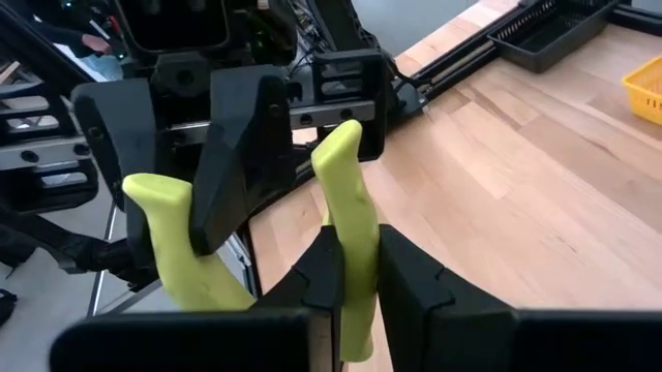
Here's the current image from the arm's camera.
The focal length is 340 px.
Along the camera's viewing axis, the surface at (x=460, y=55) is 25.4 inches out.
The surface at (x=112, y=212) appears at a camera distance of 113.1 inches.
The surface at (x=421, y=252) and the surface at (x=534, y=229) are 15.9 inches apart.
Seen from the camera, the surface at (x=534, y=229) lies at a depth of 16.3 inches.
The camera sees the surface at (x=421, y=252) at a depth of 3.3 inches.
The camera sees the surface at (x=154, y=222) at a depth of 3.4 inches.
